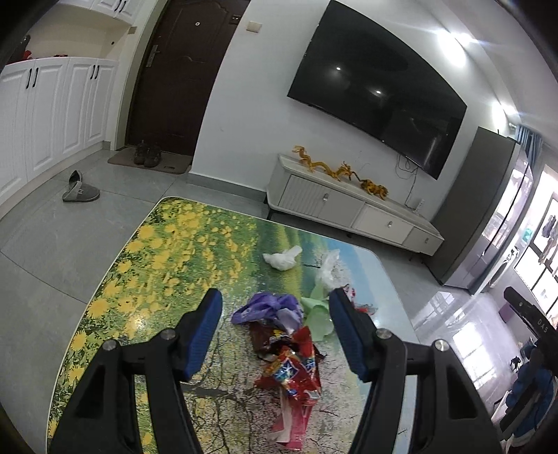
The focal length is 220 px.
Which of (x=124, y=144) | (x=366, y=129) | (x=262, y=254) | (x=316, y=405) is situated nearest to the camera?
(x=316, y=405)

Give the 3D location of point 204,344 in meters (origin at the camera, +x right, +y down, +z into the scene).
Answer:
(-0.031, 0.047, 0.081)

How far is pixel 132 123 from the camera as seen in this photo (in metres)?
1.66

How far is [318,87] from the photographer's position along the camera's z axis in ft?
3.72

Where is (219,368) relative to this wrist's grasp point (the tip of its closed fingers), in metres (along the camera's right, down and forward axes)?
(-0.065, 0.120, 0.078)

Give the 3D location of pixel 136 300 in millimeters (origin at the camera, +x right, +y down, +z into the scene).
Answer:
(-187, 87, 233)

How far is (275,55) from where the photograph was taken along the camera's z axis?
1044 mm

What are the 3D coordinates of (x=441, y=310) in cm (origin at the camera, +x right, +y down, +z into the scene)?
(141.0, 63.8, 133.5)

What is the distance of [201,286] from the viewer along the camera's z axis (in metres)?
0.30

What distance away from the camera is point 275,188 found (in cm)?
136.5

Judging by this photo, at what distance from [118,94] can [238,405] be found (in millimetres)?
2369

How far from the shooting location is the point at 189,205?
1.488 ft

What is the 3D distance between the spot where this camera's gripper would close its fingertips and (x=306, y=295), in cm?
24.2

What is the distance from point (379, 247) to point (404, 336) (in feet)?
5.29

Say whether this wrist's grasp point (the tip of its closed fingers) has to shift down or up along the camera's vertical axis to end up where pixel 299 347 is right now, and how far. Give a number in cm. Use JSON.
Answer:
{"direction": "down", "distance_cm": 9.0}

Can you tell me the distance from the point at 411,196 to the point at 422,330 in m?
1.28

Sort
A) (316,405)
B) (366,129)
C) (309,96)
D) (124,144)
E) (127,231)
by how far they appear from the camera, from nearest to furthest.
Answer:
(316,405) → (127,231) → (309,96) → (366,129) → (124,144)

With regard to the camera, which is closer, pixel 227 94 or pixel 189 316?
pixel 189 316

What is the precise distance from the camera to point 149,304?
0.779ft

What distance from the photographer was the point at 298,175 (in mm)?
1254

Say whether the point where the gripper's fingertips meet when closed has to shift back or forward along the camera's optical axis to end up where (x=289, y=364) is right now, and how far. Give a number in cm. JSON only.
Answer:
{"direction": "forward", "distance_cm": 5.8}

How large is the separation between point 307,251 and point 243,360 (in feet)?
0.95

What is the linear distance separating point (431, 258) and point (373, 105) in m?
1.68

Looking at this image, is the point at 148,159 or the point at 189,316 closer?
the point at 189,316

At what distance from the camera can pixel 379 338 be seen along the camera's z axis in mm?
70

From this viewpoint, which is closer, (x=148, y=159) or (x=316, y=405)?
(x=316, y=405)

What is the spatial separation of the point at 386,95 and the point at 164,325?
1.74 m
